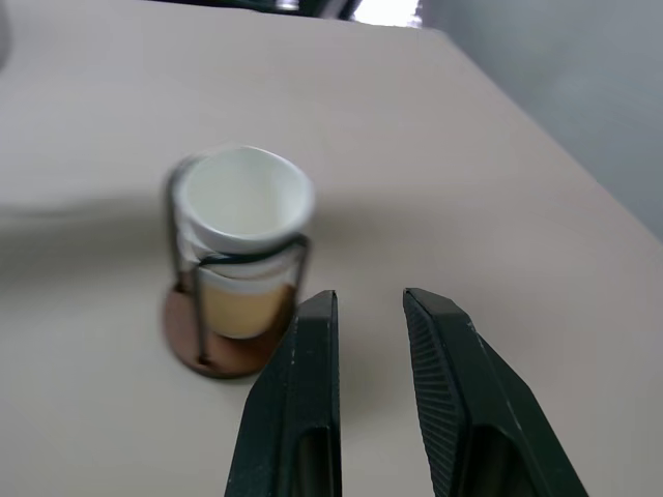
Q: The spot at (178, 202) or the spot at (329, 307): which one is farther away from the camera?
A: The spot at (178, 202).
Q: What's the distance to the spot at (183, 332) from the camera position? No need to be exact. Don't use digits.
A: Eleven inches.
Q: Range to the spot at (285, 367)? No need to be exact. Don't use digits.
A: Three inches.
